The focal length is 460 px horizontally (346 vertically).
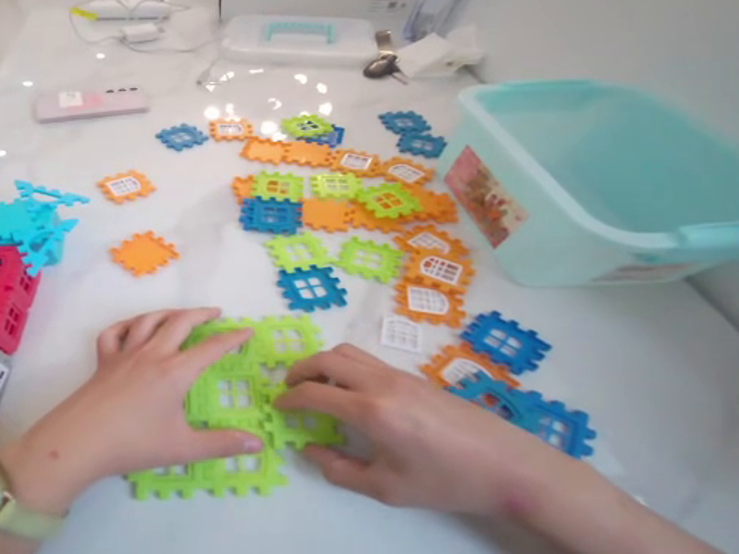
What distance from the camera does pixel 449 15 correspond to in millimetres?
691

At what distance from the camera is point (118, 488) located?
29.3 cm

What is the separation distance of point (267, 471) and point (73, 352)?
0.173 meters

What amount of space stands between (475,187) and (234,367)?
311 millimetres

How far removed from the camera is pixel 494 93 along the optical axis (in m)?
0.472

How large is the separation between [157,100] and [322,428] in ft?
1.712

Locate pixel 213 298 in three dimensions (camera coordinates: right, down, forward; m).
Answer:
(-0.125, 0.028, 0.386)

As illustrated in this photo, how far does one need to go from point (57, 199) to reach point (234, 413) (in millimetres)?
269

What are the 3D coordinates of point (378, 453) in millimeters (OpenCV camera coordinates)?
(0, 127, 306)

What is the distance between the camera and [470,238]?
500mm

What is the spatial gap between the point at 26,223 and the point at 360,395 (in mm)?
297

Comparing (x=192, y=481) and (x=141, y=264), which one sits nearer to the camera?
(x=192, y=481)

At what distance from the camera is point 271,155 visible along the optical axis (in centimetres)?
51.2

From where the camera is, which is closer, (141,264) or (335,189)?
(141,264)

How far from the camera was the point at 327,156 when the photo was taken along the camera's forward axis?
0.532 metres

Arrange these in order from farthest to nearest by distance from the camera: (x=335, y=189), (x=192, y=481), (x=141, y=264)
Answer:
(x=335, y=189), (x=141, y=264), (x=192, y=481)

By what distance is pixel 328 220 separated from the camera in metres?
0.470

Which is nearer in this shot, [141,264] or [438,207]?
[141,264]

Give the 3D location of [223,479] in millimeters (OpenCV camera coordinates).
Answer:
(-92, 169, 316)

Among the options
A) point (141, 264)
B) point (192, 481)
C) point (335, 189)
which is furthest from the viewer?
point (335, 189)

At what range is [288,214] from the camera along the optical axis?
451 millimetres

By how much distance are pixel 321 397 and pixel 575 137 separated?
0.415 m

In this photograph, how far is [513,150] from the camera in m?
0.415
